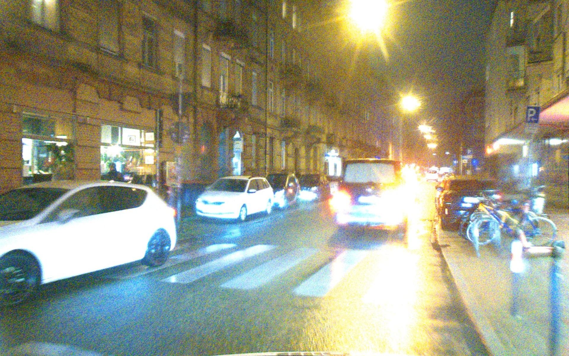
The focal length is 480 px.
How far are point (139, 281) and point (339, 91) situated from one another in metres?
47.5

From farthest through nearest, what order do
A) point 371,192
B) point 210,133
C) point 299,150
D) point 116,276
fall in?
1. point 299,150
2. point 210,133
3. point 371,192
4. point 116,276

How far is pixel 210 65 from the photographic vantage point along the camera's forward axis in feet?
78.6

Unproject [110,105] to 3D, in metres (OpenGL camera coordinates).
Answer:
(-6.22, 2.31, -16.68)

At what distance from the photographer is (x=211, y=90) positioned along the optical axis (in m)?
23.6

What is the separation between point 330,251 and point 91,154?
32.1 feet

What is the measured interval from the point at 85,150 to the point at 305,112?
26466 millimetres

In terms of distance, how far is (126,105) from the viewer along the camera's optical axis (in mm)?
17381

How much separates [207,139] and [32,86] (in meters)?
11.5

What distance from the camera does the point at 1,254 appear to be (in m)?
5.42

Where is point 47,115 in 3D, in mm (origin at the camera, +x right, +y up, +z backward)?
(-6940, 1625, -13752)

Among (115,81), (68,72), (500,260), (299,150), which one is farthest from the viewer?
(299,150)

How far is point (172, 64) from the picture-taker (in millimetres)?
20447

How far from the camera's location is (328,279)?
6.93 m

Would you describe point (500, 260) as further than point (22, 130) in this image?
No

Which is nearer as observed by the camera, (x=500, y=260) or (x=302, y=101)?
(x=500, y=260)

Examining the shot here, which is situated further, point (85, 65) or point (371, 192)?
point (85, 65)

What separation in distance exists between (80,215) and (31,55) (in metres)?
8.77

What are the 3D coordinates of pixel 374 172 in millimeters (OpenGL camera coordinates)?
(2195, 62, -12306)

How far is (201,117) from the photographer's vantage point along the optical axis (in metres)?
22.7

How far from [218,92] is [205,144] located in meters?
2.61

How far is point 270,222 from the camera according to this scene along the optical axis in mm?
15069

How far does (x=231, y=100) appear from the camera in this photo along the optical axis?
25800 mm
